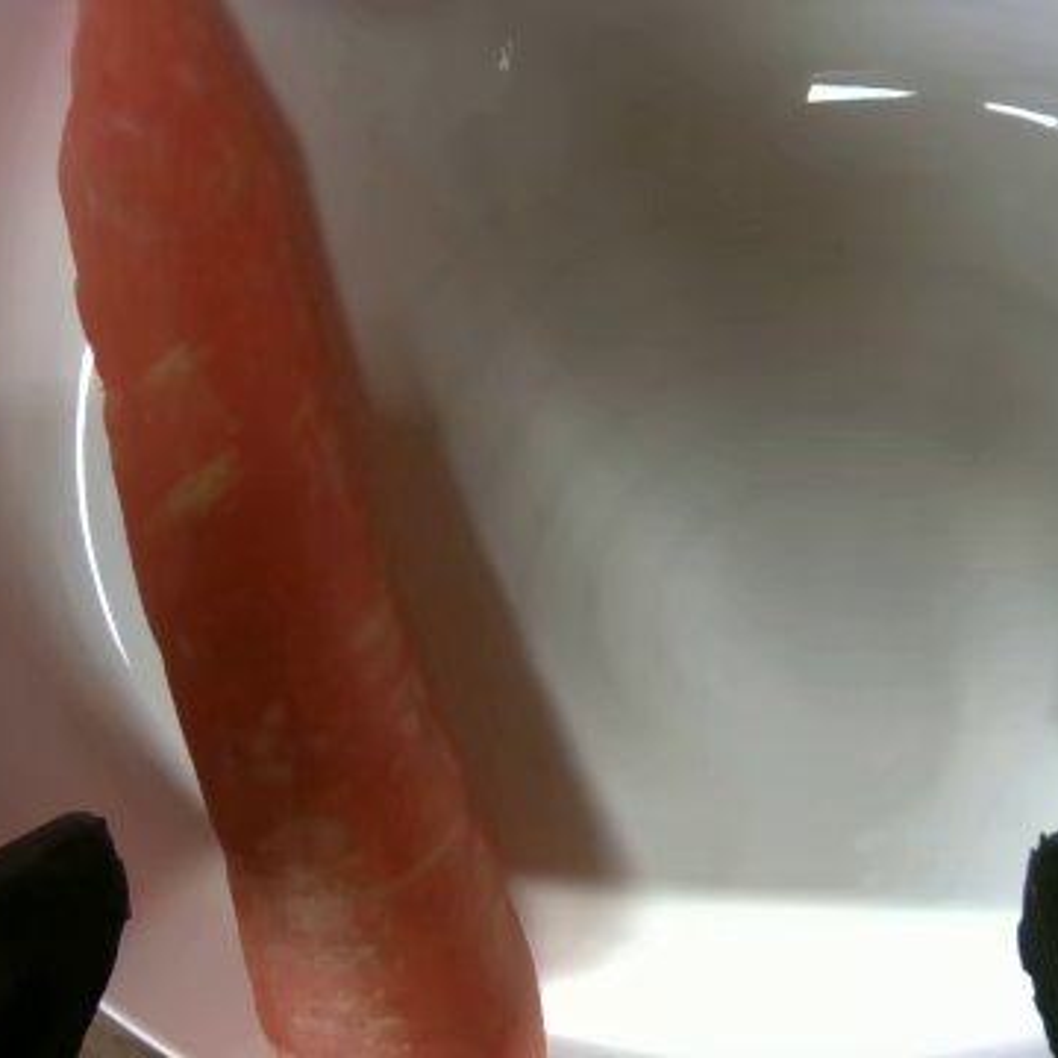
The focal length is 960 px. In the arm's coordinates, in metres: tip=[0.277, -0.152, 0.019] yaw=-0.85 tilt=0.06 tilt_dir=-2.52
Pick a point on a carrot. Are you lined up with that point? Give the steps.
Carrot: pixel (380, 927)
Going straight down, the gripper lands at: (569, 729)
Error right in the picture ≈ -0.018 m
Error up in the picture ≈ -0.005 m
Picture right, in the arm's axes = (cos(yaw), sin(yaw)) = (cos(-0.85), sin(-0.85)) = (0.660, -0.751)
Picture up, in the arm's axes = (-sin(yaw), cos(yaw)) = (0.751, 0.660)
Move = error right · picture right + error up · picture up = -0.018 · (0.660, -0.751) + (-0.005) · (0.751, 0.660) = (-0.016, 0.010) m
Target = tip + move = (0.277, -0.152) + (-0.016, 0.010) = (0.261, -0.142) m
Distance to move = √((-0.016)² + 0.010²) = 0.019 m
Lined up (within 0.02 m)? 0.019 < 0.02, so yes
